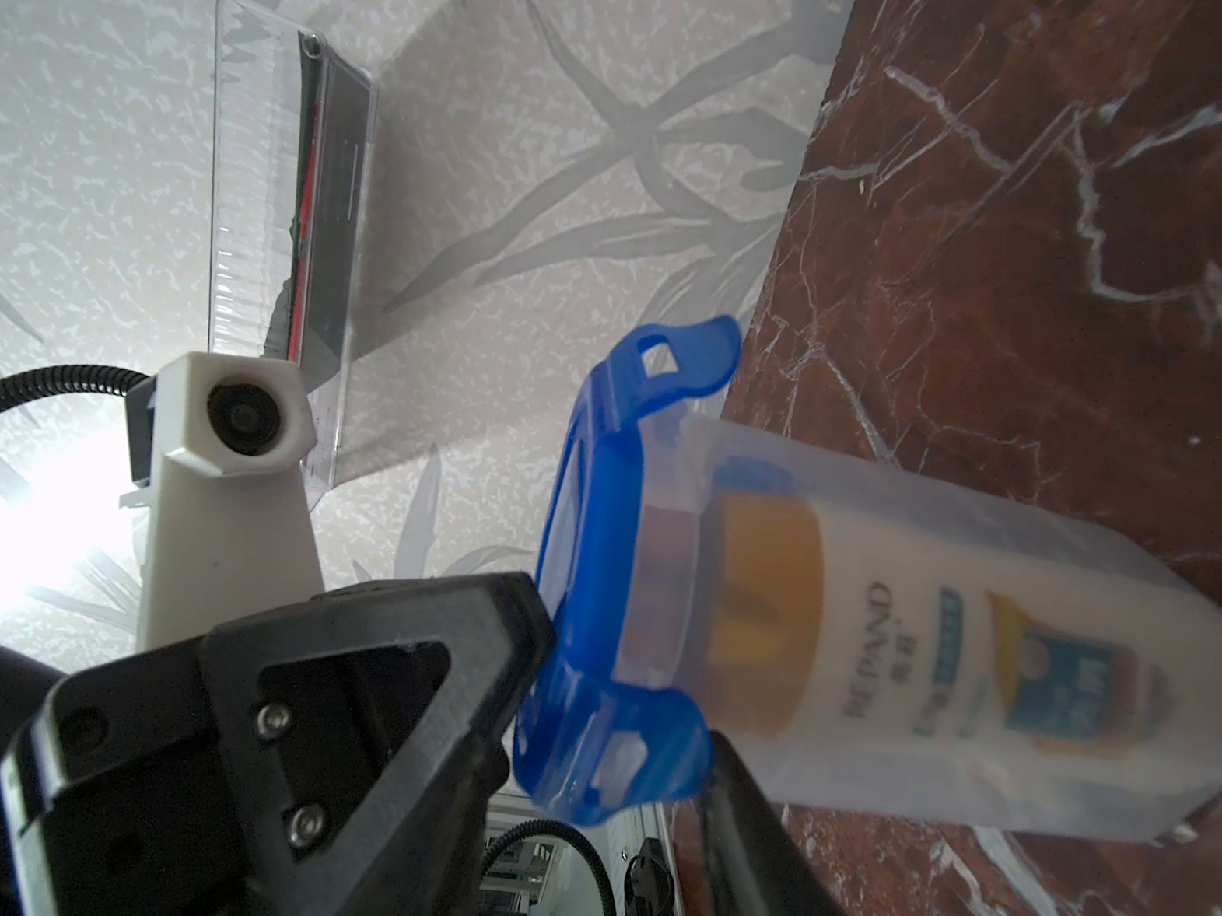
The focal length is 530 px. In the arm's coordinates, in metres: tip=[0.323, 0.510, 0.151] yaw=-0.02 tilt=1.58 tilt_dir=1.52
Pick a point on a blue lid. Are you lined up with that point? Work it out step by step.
Blue lid: at (607, 742)
Going straight down, the gripper lands at: (590, 751)
Gap right in the picture ≈ 0.010 m
Gap up in the picture ≈ -0.006 m
Picture right, in the arm's axes = (cos(yaw), sin(yaw)) = (cos(-0.02), sin(-0.02)) = (1.000, -0.020)
Picture up, in the arm's axes = (-sin(yaw), cos(yaw)) = (0.020, 1.000)
Move = gap right × picture right + gap up × picture up = 0.010 × (1.000, -0.020) + (-0.006) × (0.020, 1.000) = (0.010, -0.006) m
Goal = tip + move = (0.323, 0.510) + (0.010, -0.006) = (0.333, 0.504) m
Distance to move = √(0.010² + (-0.006)²) = 0.012 m
Lined up (within 0.02 m)? 0.012 < 0.02, so yes
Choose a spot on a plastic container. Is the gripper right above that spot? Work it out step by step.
Plastic container: at (934, 648)
Going straight down, the gripper lands at: (590, 751)
Gap right in the picture ≈ 0.031 m
Gap up in the picture ≈ 0.008 m
Picture right, in the arm's axes = (cos(yaw), sin(yaw)) = (cos(-0.02), sin(-0.02)) = (1.000, -0.020)
Picture up, in the arm's axes = (-sin(yaw), cos(yaw)) = (0.020, 1.000)
Move = gap right × picture right + gap up × picture up = 0.031 × (1.000, -0.020) + 0.008 × (0.020, 1.000) = (0.031, 0.007) m
Goal = tip + move = (0.323, 0.510) + (0.031, 0.007) = (0.354, 0.517) m
Distance to move = √(0.031² + 0.007²) = 0.032 m
Lined up (within 0.02 m)? 0.032 ≥ 0.02, so no
